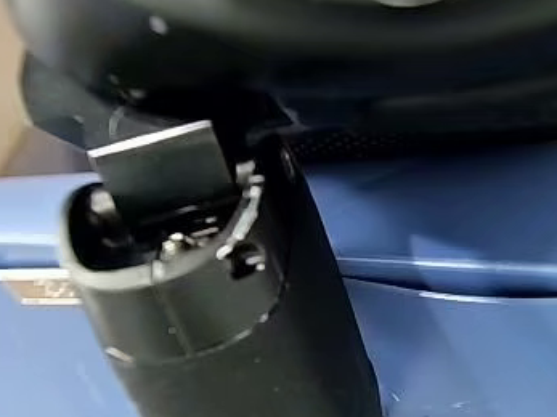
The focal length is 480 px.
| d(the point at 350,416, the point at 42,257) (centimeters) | 6.6 |
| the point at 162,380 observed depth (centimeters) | 6.2 |
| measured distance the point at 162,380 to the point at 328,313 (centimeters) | 2.3 |
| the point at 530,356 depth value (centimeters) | 8.8 |
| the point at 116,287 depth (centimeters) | 5.9 |
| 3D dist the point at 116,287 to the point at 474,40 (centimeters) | 4.8 |
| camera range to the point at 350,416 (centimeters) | 6.8 |
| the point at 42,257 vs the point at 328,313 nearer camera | point at 328,313 |
